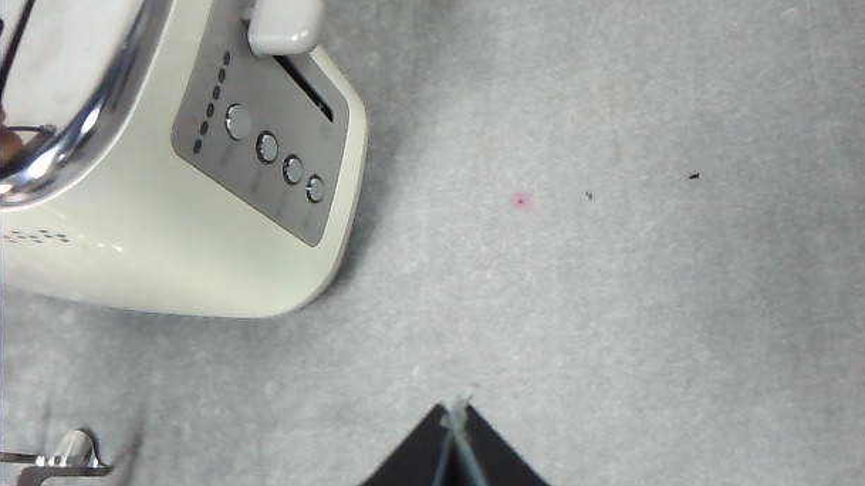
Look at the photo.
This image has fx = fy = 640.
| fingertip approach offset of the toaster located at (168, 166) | 4 inches |
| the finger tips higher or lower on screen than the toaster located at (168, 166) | Lower |
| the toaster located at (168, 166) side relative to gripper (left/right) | Left |
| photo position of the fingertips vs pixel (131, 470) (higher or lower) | Higher |
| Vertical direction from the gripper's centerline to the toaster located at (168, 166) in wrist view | Up |
